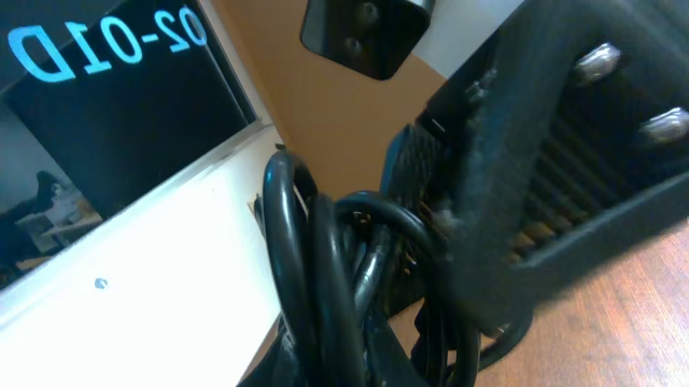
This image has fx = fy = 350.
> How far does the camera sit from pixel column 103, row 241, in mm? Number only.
545
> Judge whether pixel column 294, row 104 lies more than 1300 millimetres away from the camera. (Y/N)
N
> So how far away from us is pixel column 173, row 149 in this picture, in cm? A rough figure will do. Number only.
73
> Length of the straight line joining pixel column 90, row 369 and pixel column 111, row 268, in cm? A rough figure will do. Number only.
14
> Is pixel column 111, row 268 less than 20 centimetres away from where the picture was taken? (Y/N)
N
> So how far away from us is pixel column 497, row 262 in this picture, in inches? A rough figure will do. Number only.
3
